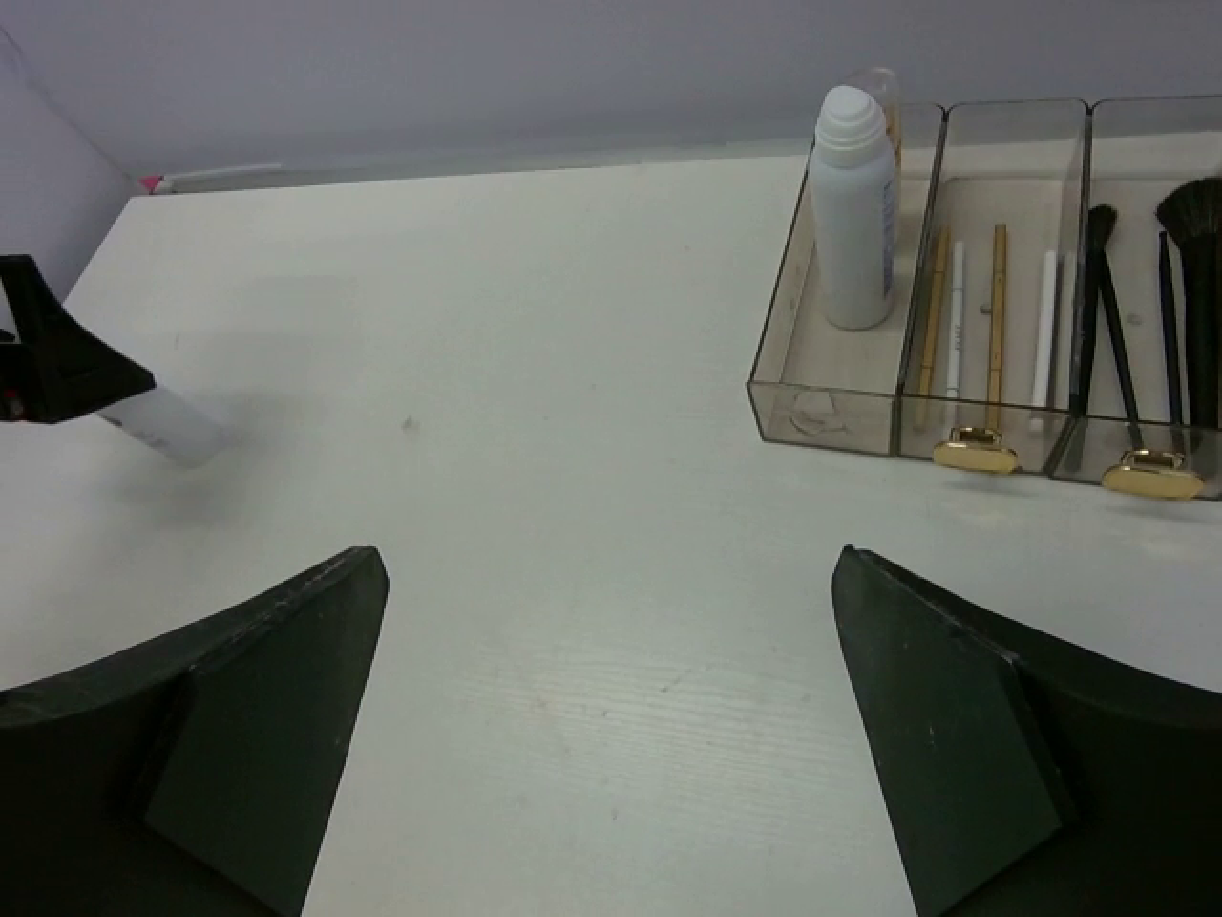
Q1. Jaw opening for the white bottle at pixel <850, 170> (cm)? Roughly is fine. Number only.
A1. 4

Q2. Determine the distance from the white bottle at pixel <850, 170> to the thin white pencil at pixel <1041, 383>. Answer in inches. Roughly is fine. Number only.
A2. 7

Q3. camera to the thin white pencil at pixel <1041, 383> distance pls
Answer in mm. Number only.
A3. 425

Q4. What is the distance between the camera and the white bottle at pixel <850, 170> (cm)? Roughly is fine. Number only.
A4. 38

